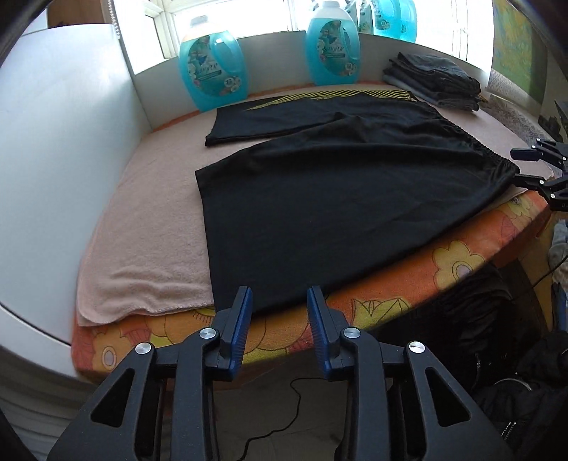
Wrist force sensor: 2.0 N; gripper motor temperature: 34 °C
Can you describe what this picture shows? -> A dark garment is spread out in front of a robot's gripper, with folded dark clothes and bottles of blue liquid by a window behind it.
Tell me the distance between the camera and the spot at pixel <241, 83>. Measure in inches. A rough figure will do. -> 19 inches
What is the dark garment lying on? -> A pinkish-beige cloth over an orange floral cover.
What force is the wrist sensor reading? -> 2.0 N
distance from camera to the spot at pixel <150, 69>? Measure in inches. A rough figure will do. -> 16 inches
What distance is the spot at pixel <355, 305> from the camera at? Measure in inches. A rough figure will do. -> 6 inches
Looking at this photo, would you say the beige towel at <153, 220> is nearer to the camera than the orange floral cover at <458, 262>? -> No
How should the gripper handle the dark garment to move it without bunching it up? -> Pinch an edge and lift gently.
